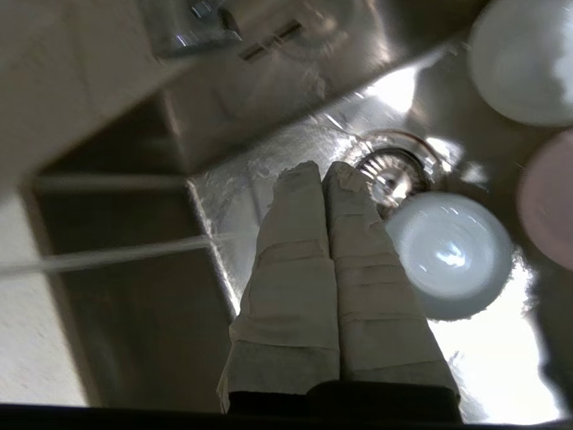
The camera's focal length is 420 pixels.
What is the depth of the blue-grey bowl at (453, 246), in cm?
43.6
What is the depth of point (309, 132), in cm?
48.9
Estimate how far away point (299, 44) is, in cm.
33.4
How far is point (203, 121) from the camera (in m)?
0.399
